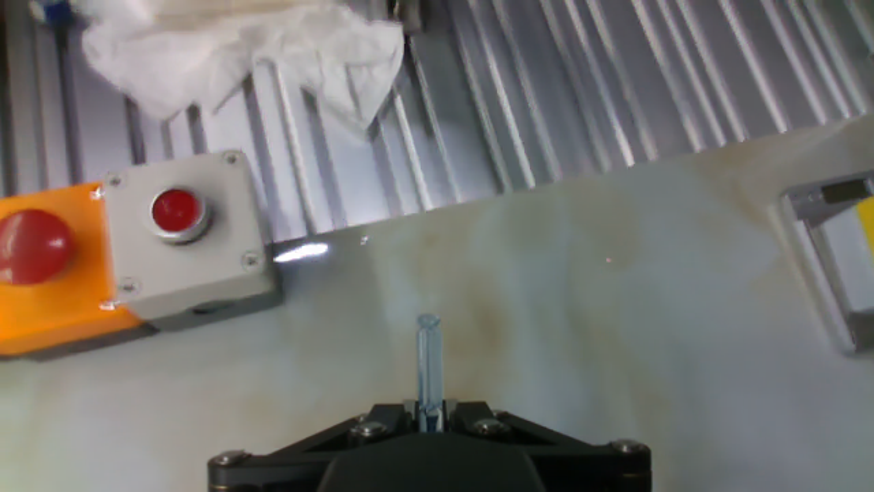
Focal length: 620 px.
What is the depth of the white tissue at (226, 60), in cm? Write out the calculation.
Actual span: about 21.5 cm
Endpoints: (85, 54), (399, 69)
Span in the image = sqrt((399 - 85)^2 + (69 - 54)^2) = 314 px
Depth = focal length * actual span / span in the image = 620 * 21.5 / 314 = 42.5 cm
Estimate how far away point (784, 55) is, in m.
0.510
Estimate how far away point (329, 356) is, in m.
0.382
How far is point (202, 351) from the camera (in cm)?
37.3
